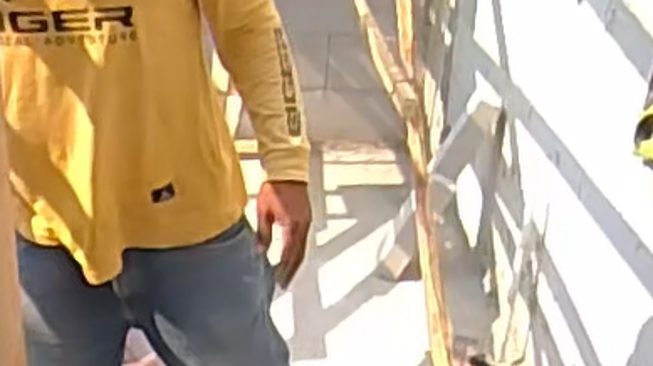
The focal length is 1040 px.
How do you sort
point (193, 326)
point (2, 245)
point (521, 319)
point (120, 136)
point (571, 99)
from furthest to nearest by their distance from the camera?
point (521, 319) → point (571, 99) → point (193, 326) → point (120, 136) → point (2, 245)

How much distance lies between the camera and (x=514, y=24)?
2.561m

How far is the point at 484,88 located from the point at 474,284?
52.6 cm

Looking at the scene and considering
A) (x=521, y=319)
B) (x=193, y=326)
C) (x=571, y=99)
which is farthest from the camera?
(x=521, y=319)

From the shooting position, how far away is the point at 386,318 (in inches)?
101.77

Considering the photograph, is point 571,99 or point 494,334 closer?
point 571,99

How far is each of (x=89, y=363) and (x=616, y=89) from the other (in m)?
1.088

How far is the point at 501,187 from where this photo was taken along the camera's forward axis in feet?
8.853

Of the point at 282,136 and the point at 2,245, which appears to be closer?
the point at 2,245

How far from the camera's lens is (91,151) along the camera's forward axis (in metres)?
1.373

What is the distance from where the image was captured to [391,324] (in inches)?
100.99

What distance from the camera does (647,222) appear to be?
185.5 cm

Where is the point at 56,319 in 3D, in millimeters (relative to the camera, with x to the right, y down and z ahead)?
(-396, 200, 1557)

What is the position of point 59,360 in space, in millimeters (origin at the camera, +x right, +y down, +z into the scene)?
(-397, 263, 1580)

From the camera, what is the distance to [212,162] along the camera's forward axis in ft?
4.911

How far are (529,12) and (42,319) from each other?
141.9cm

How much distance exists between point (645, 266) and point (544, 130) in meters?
0.574

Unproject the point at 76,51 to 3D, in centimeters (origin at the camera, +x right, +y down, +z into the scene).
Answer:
(-31.6, -16.7, 132.1)

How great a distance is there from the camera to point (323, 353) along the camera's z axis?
2516mm

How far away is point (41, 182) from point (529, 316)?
4.488ft

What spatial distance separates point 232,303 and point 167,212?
204 mm

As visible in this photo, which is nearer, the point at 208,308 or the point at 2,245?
the point at 2,245

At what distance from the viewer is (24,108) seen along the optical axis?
1.370 metres
